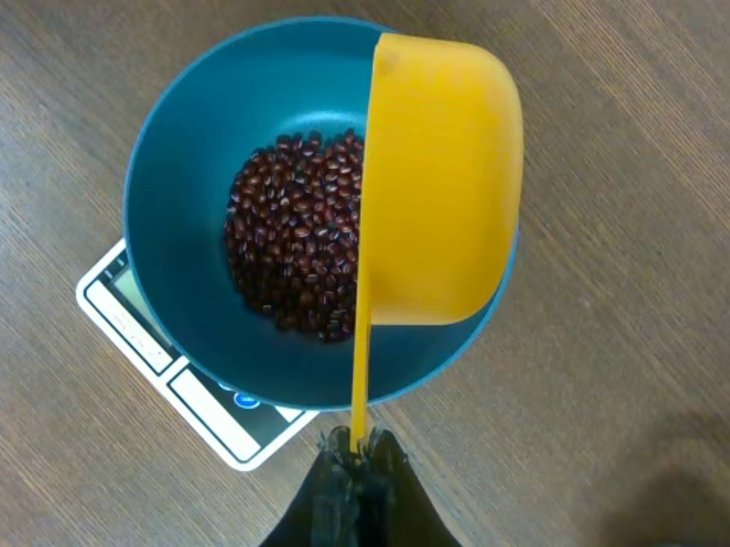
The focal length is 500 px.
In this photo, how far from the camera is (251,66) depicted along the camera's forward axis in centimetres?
22.4

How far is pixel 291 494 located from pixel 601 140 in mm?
306

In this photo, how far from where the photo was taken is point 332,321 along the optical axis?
27.2cm

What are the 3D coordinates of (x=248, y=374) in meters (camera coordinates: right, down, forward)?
(-0.053, 0.046, 0.227)

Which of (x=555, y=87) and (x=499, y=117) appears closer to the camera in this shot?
(x=499, y=117)

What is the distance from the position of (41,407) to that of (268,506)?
15.5 cm

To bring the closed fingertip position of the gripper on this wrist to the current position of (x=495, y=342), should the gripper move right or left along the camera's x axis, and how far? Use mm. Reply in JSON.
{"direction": "right", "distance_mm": 84}

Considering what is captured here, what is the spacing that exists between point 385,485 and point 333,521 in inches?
0.45

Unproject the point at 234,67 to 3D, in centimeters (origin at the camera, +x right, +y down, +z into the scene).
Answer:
(-5.8, -9.2, 22.0)

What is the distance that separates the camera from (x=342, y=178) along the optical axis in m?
0.271

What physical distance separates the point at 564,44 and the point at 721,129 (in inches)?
4.73

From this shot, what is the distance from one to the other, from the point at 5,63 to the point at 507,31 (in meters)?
0.318

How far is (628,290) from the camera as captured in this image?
12.70 inches

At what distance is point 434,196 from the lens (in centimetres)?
9.2

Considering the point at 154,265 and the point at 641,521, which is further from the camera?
the point at 641,521

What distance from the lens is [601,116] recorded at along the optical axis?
0.321m

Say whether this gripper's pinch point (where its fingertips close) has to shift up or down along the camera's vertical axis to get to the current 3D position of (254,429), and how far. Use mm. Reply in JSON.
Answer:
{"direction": "down", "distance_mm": 58}

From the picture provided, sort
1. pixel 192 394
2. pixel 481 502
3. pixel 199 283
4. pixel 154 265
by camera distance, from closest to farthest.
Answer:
pixel 154 265
pixel 199 283
pixel 192 394
pixel 481 502

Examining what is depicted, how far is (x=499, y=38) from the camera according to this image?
318 mm

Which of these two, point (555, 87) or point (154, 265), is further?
point (555, 87)

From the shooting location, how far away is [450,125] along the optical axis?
0.092 meters

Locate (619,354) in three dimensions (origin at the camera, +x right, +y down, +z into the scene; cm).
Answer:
(16.8, 5.4, 32.3)

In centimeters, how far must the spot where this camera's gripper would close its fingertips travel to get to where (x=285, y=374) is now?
14.9

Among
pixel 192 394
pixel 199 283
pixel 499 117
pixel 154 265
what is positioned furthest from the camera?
pixel 192 394

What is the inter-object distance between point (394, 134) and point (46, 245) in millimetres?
299

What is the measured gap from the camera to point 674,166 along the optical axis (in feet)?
1.062

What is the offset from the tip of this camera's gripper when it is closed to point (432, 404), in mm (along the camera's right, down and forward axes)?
(43, 50, 223)
